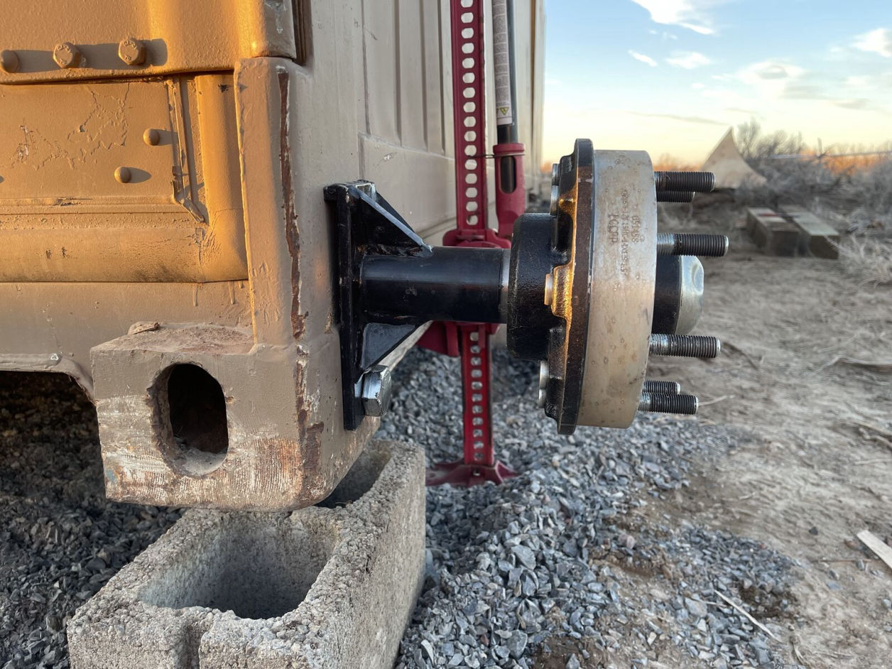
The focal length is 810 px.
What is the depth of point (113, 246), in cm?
60.4
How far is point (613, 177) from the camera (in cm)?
55.1
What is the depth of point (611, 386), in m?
0.561
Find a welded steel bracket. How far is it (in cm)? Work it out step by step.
Position in the image: (355, 322)
Opposite edges: (354, 429), (369, 181)
Apparent size = √((369 - 354)² + (429 - 181)²) = 248 px
True size ≈ 19.5 cm
Distance from the camera = focal length × true size / apparent size = 810 × 19.5 / 248 = 63.7 cm
